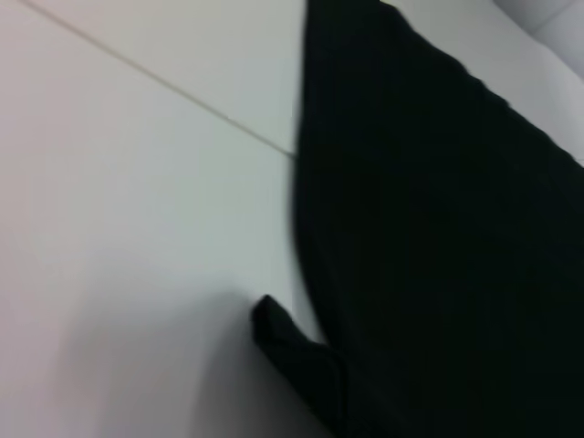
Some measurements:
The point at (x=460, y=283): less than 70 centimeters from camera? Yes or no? Yes.
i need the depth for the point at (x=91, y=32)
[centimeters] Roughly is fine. ~30 centimeters.
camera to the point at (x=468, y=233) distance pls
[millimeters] ~440 millimeters.
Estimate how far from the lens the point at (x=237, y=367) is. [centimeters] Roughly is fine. ~25 centimeters.
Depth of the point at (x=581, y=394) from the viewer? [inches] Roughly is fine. ~17 inches.
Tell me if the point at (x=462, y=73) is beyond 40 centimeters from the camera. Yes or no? Yes.
